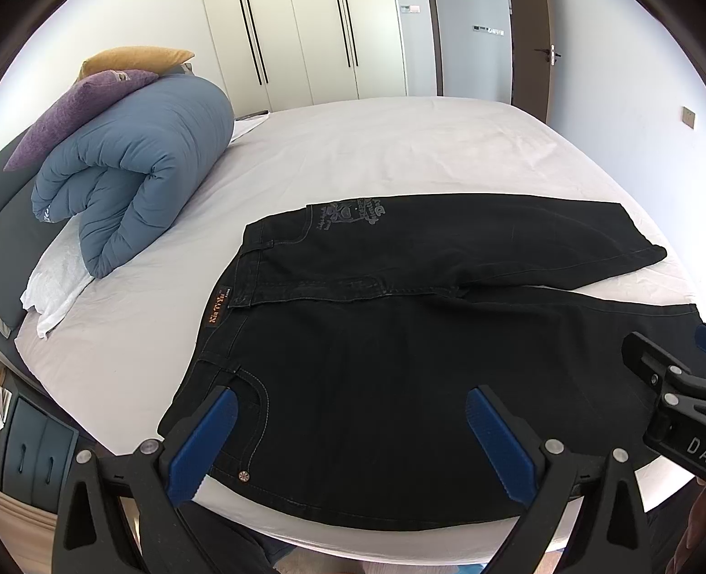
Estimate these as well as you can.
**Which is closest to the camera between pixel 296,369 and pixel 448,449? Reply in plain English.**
Pixel 448,449 is closer.

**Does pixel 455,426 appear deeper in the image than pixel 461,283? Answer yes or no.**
no

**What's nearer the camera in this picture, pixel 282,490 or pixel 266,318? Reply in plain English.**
Pixel 282,490 is in front.

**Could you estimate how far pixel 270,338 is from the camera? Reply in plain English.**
Its depth is about 29.0 cm.

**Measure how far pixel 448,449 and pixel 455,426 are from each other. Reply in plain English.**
Roughly 2.2 cm in a straight line.

